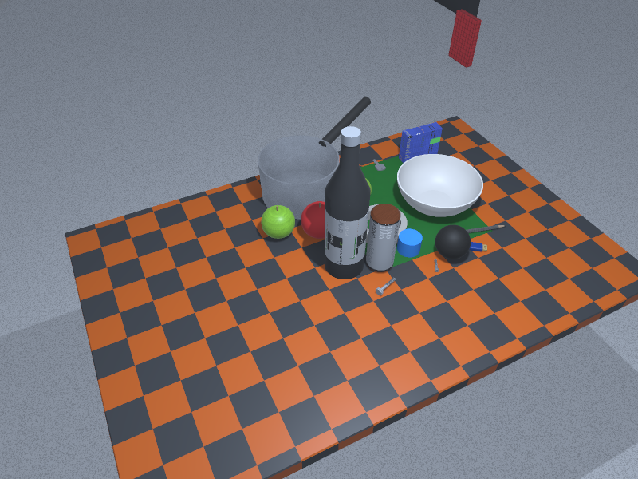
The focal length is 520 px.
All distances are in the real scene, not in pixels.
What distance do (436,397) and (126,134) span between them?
238.5cm

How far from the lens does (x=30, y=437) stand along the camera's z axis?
159.1 cm

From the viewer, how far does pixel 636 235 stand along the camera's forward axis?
2208 mm

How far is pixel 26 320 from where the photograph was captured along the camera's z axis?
189.7 centimetres

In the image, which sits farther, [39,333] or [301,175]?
[39,333]

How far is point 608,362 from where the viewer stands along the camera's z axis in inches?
69.99

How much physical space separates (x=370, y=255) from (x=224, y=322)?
291 mm

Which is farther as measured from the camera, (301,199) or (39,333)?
(39,333)

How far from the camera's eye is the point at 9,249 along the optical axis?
214.6cm

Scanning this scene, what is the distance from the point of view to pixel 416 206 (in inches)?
41.55

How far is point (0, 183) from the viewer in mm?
2447

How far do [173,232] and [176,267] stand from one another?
9.7cm

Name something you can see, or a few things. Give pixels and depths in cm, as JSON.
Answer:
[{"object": "ball", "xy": [452, 242], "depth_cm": 96.9}, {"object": "bottle", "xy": [346, 211], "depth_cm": 85.6}, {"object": "bowl", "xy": [439, 184], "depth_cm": 116.0}, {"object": "cylinder", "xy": [409, 243], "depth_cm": 99.8}]

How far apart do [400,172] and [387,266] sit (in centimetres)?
24.4

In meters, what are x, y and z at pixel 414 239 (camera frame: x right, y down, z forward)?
(0.184, 0.001, 1.005)

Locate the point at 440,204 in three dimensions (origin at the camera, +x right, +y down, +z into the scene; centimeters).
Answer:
(26.2, -7.5, 112.0)

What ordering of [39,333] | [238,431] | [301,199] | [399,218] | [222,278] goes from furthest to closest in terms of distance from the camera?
[39,333]
[301,199]
[222,278]
[399,218]
[238,431]

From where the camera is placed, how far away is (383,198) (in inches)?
44.92
